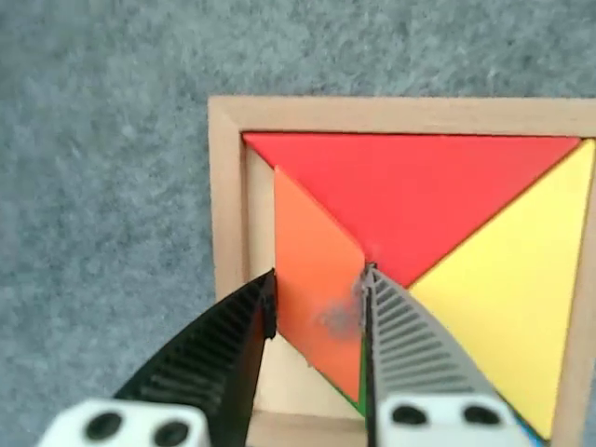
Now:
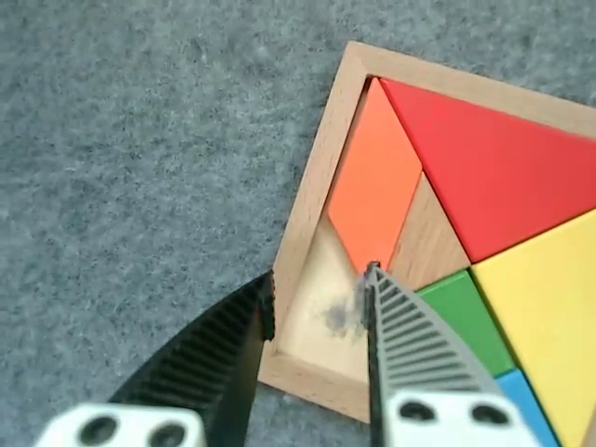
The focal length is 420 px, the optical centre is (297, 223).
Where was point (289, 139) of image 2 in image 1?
[191, 211]
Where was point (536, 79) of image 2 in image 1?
[426, 71]
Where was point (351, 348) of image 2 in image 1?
[318, 390]
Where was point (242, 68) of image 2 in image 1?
[118, 151]
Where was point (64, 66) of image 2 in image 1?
out of view
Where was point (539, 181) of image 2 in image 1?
[450, 194]
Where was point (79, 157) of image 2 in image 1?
[7, 283]
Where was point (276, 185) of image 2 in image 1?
[196, 260]
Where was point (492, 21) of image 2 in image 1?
[359, 17]
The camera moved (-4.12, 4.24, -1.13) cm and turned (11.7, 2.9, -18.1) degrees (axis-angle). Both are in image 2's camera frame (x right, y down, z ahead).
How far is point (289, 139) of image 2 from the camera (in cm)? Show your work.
Same point in image 1: (191, 211)
Lens distortion: small
Without the rotation = (191, 211) rotated by (-11.7, -2.9, 18.1) degrees = (163, 260)
Shift in x = 163 - 289 = -126 px
Pixels from centre = 163 - 297 = -134 px
Depth = (focal length * move right - pixels from centre * move ahead) / shift = (420 * (-4.12) - (-134) * (-1.13)) / (-126) = (-1730.4 - 151.42) / (-126) = -1881.82 / (-126) = 14.9 cm
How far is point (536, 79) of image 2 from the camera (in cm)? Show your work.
Same point in image 1: (426, 71)
Lens distortion: small
Without the rotation = (426, 71) rotated by (-11.7, -2.9, 18.1) degrees = (424, 204)
Shift in y = 204 - 79 = 125 px
Pixels from centre = 204 - 223 = -19 px
Depth = (focal length * move down - pixels from centre * move ahead) / shift = (420 * 4.24 - (-19) * (-1.13)) / 125 = (1780.8 - 21.47) / 125 = 1759.33 / 125 = 14.1 cm
